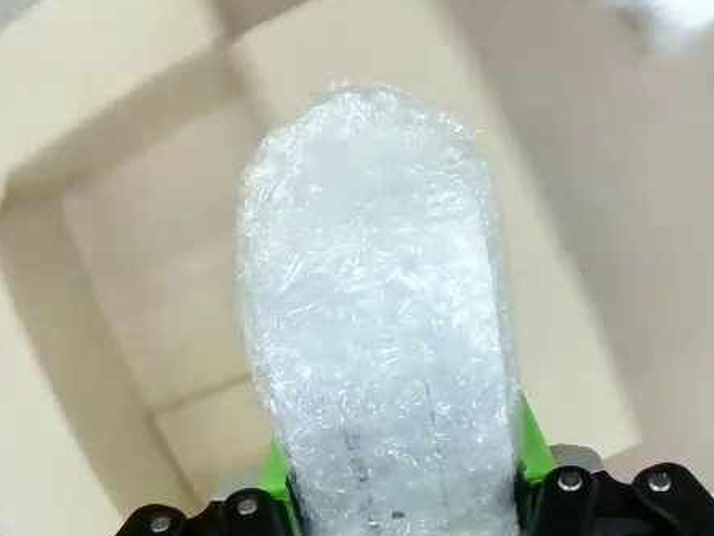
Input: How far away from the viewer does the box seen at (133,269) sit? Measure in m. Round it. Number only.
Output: 0.48
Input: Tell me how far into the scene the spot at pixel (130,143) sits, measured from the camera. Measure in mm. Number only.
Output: 433
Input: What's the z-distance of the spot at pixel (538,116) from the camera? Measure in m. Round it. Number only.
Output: 0.42
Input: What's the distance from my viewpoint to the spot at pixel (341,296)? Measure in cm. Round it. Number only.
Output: 11
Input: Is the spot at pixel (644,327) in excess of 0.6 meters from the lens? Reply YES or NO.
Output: NO
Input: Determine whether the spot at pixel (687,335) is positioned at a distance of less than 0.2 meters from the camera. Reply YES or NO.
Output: NO
